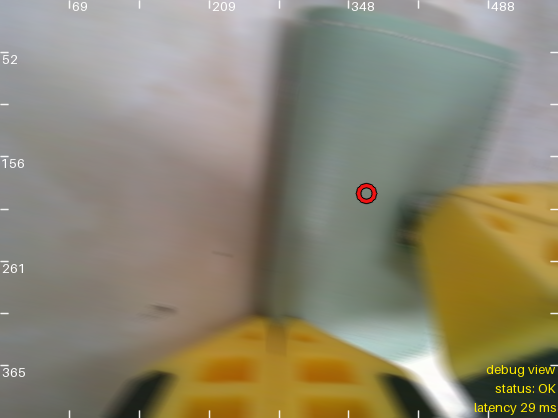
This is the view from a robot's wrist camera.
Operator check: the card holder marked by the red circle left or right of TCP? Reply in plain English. Should be right.
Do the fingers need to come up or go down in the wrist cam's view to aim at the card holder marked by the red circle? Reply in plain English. Up, toward the card holder marked by the red circle.
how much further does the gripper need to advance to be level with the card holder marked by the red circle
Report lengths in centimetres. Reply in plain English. 1.1 cm or so.
